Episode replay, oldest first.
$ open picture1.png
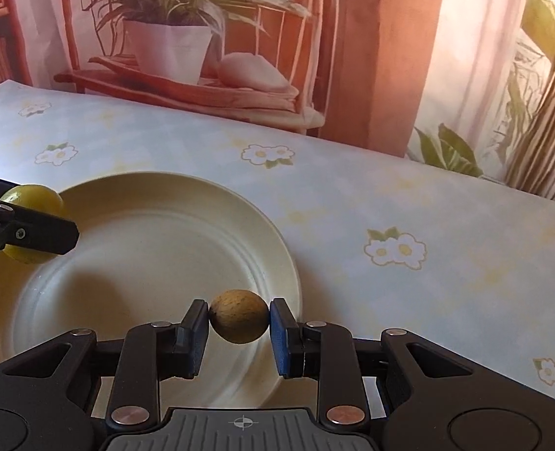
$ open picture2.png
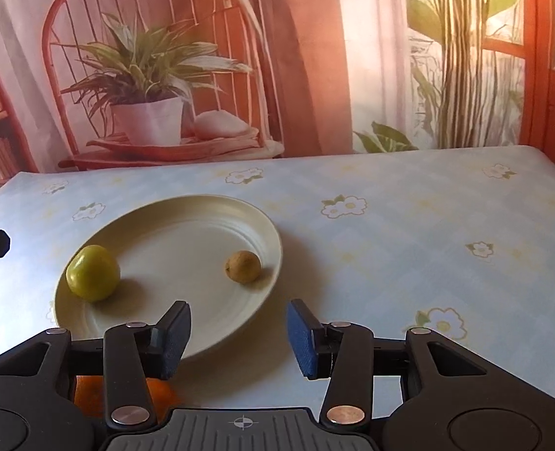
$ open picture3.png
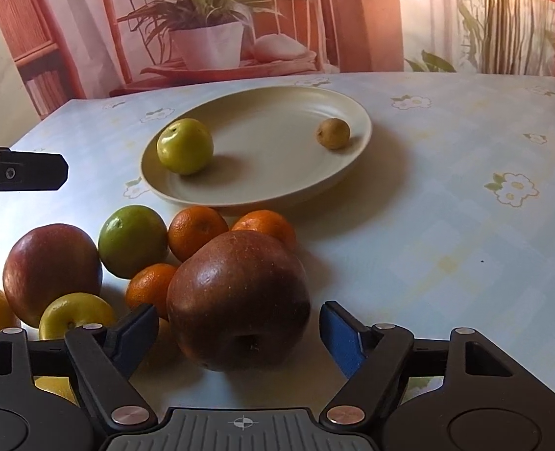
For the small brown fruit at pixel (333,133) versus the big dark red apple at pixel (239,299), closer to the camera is the big dark red apple.
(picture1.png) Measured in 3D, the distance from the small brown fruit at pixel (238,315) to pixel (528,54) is 396 mm.
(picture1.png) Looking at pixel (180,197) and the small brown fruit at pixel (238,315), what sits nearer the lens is the small brown fruit at pixel (238,315).
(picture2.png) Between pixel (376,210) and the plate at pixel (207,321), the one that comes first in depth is the plate at pixel (207,321).
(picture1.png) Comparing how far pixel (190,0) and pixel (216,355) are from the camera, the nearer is pixel (216,355).
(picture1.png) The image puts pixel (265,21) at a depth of 365 mm.
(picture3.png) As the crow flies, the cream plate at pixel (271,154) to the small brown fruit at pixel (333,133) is 56 mm.
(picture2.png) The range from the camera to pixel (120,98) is 547 mm.
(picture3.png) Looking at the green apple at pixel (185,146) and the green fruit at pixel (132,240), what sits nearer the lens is the green fruit.
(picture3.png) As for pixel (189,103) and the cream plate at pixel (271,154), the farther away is pixel (189,103).
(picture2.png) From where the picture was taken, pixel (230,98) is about 525 mm away.
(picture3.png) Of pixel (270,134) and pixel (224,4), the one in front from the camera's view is pixel (270,134).
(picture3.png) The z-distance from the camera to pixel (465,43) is 480 mm.
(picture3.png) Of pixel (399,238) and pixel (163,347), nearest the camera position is pixel (163,347).
